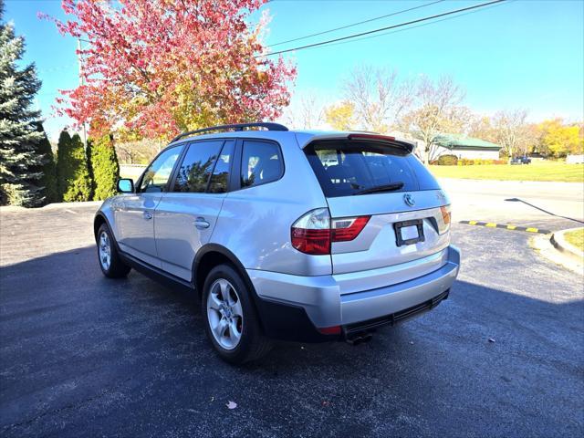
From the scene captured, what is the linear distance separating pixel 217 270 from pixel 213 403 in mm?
953

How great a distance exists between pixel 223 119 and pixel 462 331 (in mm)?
9492

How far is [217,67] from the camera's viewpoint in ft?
33.2

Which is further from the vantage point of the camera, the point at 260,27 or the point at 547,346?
the point at 260,27

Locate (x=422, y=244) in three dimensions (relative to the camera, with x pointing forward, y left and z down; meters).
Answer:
(2.83, -0.99, 0.19)

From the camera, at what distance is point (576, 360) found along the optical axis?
3.14 meters

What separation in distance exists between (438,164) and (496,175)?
31770mm

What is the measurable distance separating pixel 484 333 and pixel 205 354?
2657mm

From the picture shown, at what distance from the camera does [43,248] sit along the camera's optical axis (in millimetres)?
7309

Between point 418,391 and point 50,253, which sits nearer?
point 418,391

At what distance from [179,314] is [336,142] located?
2.55 metres

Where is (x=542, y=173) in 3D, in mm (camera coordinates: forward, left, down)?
(33906, -22895, -4129)

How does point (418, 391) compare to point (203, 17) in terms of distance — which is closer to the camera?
point (418, 391)

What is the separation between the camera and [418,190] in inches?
117

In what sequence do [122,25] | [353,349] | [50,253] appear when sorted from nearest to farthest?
[353,349] < [50,253] < [122,25]

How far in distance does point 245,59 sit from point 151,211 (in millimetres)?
8274

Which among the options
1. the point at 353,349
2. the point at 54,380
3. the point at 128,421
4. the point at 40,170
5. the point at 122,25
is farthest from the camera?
the point at 40,170

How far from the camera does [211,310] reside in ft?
10.4

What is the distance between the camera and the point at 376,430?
228cm

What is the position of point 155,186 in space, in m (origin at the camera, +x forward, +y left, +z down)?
(4.09, 1.50, -0.36)

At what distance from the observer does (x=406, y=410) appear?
2.47 meters

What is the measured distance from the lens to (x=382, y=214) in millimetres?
2529

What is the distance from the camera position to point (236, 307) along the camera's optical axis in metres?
2.90
